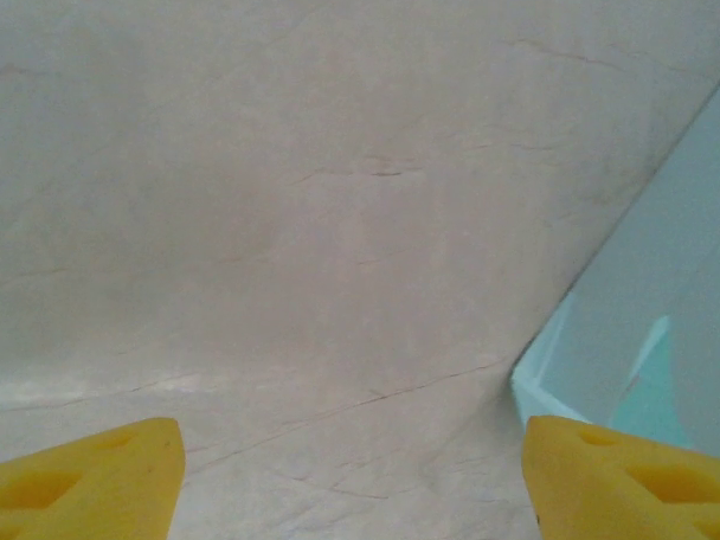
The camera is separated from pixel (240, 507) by 15.2 cm.
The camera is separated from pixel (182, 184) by 11.0 cm.
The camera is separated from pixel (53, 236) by 10.0 cm.
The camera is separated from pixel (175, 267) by 11.6 cm.
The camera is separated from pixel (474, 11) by 13.4 cm.
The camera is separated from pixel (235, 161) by 11.4 cm.
